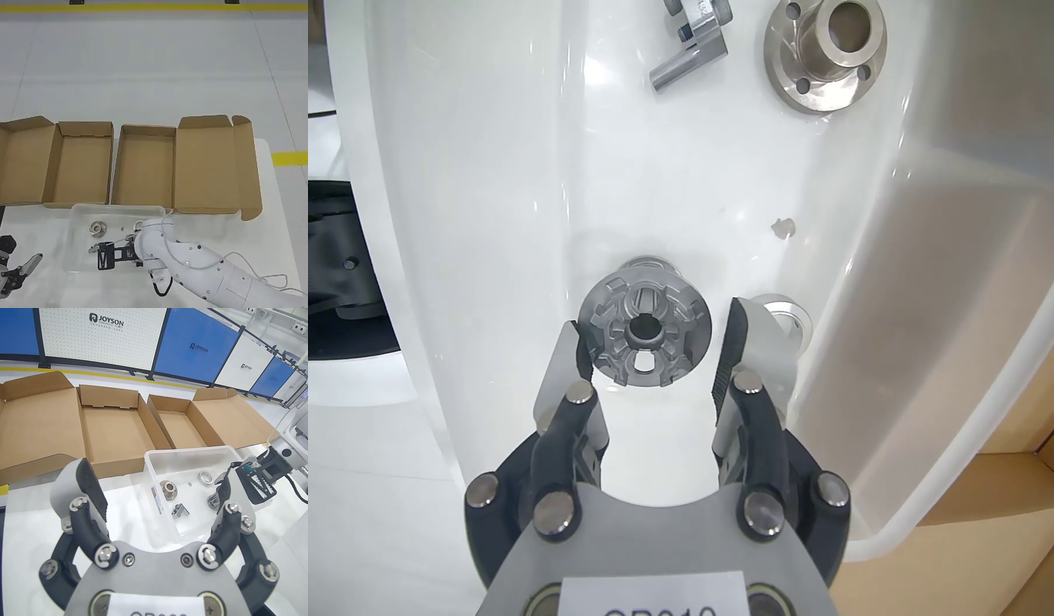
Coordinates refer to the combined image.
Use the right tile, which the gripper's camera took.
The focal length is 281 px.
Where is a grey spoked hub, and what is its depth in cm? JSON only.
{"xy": [646, 338], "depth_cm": 11.6}
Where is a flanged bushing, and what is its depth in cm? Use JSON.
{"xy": [827, 53], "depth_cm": 11.2}
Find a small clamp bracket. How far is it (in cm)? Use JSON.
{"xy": [689, 58], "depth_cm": 11.6}
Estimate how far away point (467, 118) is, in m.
0.128
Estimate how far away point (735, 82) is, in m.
0.129
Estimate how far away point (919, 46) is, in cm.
11.7
